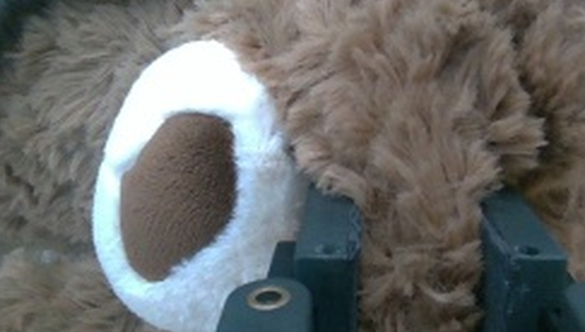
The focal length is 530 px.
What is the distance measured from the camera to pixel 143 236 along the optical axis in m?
0.101

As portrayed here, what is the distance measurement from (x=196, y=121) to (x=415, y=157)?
0.129 ft

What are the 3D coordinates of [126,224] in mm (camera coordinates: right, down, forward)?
(-31, 11, 103)

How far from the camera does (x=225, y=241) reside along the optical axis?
97 mm

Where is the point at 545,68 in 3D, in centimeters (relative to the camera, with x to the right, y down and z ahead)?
(4.2, -1.6, 8.2)

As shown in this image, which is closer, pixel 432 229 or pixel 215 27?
pixel 432 229

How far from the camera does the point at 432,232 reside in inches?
3.25

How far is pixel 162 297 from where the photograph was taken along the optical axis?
10.0 cm

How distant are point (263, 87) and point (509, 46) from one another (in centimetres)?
4.2

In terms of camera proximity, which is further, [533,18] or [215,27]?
[215,27]

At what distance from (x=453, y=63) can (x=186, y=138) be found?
4.9cm

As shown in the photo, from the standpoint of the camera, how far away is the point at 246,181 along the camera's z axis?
9.4 cm

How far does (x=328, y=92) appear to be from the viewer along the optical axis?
0.290 ft

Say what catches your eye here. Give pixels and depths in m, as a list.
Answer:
- teddy bear (420, 42): 0.084 m
- white muzzle (176, 186): 0.099 m

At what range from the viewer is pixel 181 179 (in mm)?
99

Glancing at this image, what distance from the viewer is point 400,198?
0.276ft
